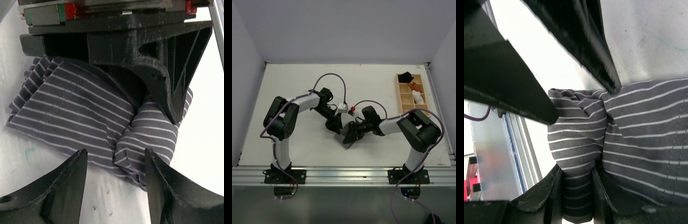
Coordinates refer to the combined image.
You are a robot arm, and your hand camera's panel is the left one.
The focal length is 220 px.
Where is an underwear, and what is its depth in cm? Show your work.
Location: (86, 114)
Endpoints: (23, 84), (173, 154)
Apparent size = √((173 − 23)² + (154 − 84)²) = 166 px
Actual size ≈ 12.4 cm
Distance = focal length × actual size ÷ apparent size = 220 × 12.4 ÷ 166 = 16.4 cm
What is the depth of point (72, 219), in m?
0.100
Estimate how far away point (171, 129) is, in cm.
16.8
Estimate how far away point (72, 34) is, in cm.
10.3
